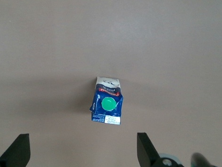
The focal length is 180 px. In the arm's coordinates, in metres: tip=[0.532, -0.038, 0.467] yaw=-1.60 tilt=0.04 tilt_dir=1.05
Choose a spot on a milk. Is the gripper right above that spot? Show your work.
Milk: at (106, 106)
Spot straight below the gripper: (96, 73)
Offset right in the image ≈ 0.030 m
Offset up in the image ≈ -0.055 m
Image right, in the arm's axes = (cos(yaw), sin(yaw)) = (cos(-1.60), sin(-1.60)) = (-0.029, -1.000)
Image up, in the arm's axes = (-sin(yaw), cos(yaw)) = (1.000, -0.029)
Move = offset right · image right + offset up · image up = 0.030 · (-0.029, -1.000) + (-0.055) · (1.000, -0.029) = (-0.056, -0.028) m
Target = tip + move = (0.532, -0.038) + (-0.056, -0.028) = (0.476, -0.066) m
Length of the move = √((-0.056)² + (-0.028)²) = 0.063 m
Lined up (within 0.02 m)? 0.063 ≥ 0.02, so no
